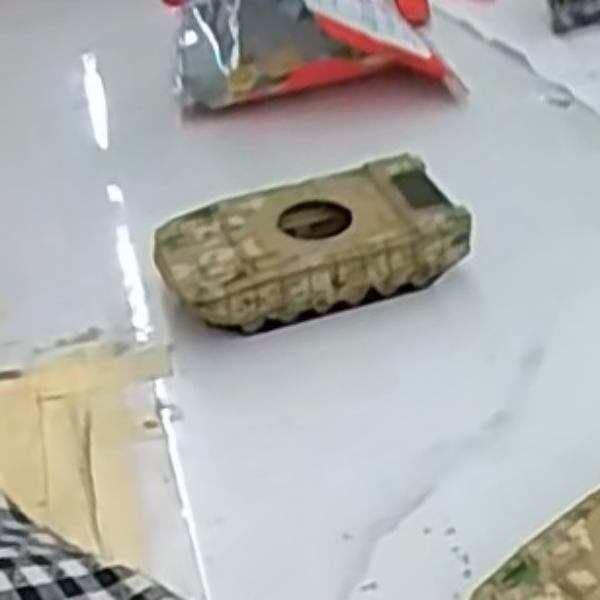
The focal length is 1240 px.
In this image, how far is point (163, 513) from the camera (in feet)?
1.114

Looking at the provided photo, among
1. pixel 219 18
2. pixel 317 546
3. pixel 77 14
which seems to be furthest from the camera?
pixel 77 14

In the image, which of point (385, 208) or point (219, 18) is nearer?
point (385, 208)

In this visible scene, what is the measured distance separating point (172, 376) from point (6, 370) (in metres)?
0.053

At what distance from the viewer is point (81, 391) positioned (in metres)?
0.376

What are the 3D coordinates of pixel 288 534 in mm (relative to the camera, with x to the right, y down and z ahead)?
(-3, 62, 327)

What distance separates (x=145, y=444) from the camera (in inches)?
14.15

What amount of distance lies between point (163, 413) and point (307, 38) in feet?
0.810

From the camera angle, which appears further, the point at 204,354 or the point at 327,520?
the point at 204,354

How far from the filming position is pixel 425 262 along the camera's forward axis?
39.8 cm

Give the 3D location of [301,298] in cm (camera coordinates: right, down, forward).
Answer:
(0.1, -0.1, 39.0)

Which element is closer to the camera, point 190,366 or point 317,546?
point 317,546

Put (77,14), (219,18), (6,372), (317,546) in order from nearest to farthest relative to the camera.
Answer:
(317,546) < (6,372) < (219,18) < (77,14)

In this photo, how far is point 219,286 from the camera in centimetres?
38.0

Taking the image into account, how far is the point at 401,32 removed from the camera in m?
0.505

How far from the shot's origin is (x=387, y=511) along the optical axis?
1.087 ft

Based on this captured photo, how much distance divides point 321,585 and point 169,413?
8.1cm

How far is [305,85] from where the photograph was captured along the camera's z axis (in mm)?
508

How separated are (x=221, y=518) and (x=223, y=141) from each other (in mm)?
228

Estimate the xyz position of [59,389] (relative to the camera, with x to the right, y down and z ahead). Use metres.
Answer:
(-0.073, 0.027, 0.378)

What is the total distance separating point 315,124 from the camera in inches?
20.66

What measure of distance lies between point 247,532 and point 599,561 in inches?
3.74

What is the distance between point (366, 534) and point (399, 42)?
0.241m
